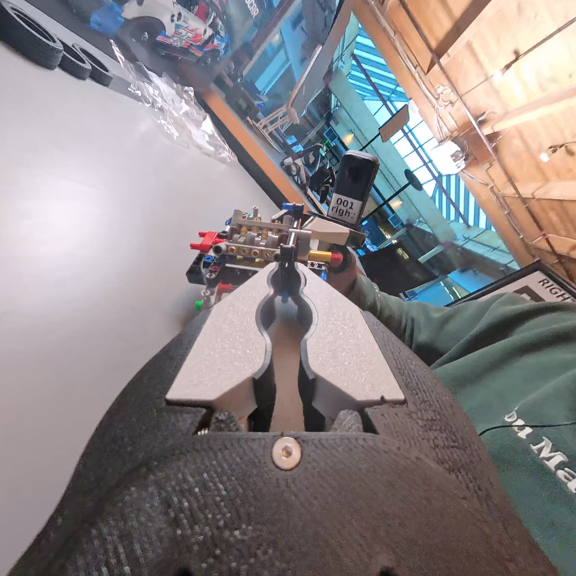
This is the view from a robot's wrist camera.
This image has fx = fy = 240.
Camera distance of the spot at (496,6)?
Around 2.53 metres
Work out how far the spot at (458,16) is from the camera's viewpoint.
Around 3.05 metres
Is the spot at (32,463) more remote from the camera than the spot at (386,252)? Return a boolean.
False
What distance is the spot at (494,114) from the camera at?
Around 3.64 metres
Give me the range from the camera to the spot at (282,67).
Around 3.65 metres
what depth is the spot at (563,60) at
Around 2.52 metres
